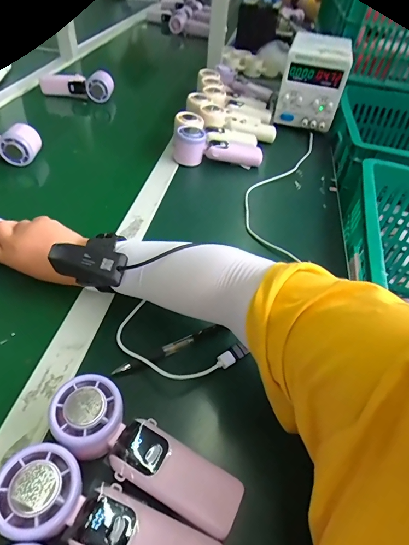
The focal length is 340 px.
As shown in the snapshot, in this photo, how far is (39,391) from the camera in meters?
0.33

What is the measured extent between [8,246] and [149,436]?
0.859 feet

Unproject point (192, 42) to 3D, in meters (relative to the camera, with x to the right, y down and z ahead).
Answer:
(-0.049, -0.959, 1.397)

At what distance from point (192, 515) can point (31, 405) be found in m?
0.18

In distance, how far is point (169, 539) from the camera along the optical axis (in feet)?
0.80

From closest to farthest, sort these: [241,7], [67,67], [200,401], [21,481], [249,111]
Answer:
[21,481] < [200,401] < [249,111] < [67,67] < [241,7]

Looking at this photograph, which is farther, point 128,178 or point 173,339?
point 128,178

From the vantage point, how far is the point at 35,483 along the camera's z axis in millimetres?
228

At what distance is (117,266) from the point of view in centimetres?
32.5

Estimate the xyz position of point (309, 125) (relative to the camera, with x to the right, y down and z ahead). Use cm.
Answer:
(24.5, -34.5, 78.6)

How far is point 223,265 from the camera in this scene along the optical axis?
1.058ft

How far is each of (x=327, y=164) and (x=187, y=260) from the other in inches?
19.48

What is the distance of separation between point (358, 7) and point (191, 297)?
1.05 meters

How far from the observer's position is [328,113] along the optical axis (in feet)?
2.48

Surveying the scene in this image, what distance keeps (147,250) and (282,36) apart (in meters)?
1.17

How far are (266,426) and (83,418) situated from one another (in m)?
0.18

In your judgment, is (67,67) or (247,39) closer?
(67,67)

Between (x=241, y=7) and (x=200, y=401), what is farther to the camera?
(x=241, y=7)

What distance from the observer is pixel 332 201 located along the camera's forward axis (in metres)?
0.59

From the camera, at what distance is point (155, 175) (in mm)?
610

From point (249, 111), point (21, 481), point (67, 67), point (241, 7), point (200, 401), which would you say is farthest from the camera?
point (241, 7)

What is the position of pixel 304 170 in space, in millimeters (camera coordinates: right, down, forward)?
(197, -201, 662)

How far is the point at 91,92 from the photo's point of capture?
0.81 metres
